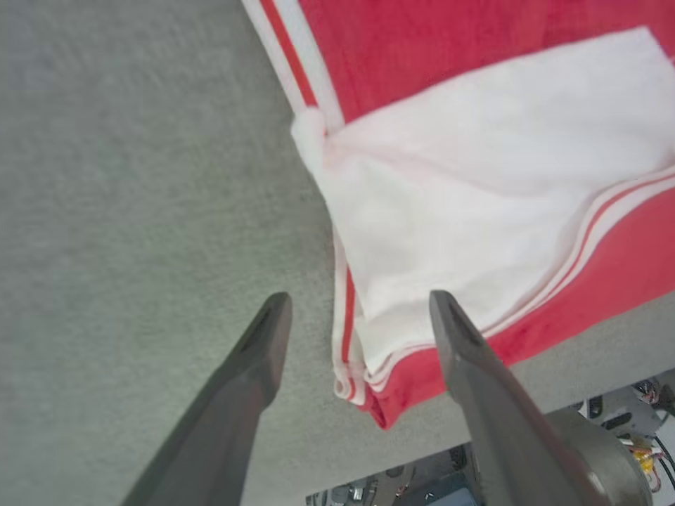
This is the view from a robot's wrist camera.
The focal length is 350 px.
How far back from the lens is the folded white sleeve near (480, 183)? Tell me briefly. The depth is 13.7 centimetres.
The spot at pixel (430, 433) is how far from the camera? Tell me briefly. Looks like 18.9 centimetres.
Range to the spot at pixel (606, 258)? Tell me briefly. 15.6 centimetres or so.
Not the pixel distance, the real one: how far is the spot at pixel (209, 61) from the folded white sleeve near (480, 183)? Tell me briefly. Close to 11.3 centimetres.
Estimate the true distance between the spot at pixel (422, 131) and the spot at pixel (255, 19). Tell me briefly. Close to 7.2 centimetres.
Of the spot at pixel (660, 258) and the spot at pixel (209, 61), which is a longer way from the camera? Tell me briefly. the spot at pixel (660, 258)
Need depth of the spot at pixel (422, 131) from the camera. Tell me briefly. Its depth is about 13.0 centimetres.
